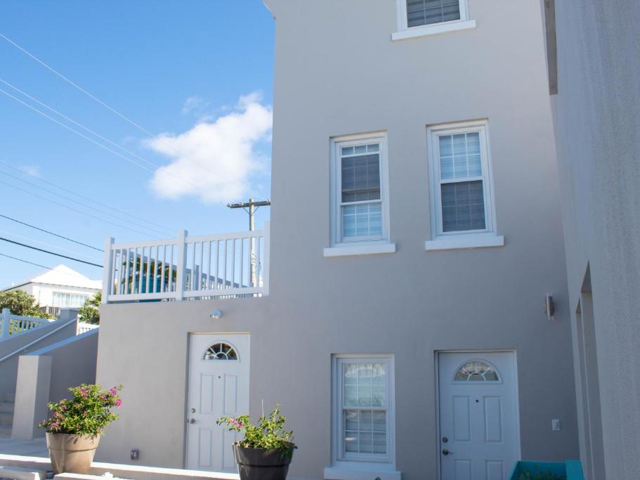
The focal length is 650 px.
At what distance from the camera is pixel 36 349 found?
16.1 m

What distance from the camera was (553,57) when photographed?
606 cm

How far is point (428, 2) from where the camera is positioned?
33.4 ft

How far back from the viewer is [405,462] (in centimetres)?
882

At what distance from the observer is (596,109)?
9.17ft

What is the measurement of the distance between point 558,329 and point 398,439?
8.52 ft

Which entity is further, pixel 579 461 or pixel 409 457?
pixel 409 457

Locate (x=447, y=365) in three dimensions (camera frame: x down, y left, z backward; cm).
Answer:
(175, -177, -906)

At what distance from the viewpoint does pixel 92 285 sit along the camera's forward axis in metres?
46.5

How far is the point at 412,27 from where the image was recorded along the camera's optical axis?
10.1 m

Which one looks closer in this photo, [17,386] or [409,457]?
[409,457]

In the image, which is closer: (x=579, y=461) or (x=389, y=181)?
(x=579, y=461)

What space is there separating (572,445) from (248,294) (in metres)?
5.14

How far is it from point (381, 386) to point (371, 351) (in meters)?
0.52

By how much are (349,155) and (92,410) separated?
5335 millimetres

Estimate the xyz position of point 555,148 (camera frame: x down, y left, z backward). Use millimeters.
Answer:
(-1266, -3263, -9019)

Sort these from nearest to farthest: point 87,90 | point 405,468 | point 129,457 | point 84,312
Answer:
point 405,468 < point 129,457 < point 87,90 < point 84,312

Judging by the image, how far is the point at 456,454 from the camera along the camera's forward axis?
28.6 feet

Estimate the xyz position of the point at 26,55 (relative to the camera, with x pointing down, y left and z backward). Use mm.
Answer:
(-5756, 9148, -20129)

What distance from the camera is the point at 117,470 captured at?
8.96 m

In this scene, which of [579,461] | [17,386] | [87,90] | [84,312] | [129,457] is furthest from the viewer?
[84,312]

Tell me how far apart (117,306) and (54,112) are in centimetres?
1413

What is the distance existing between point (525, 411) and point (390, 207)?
3.37 m
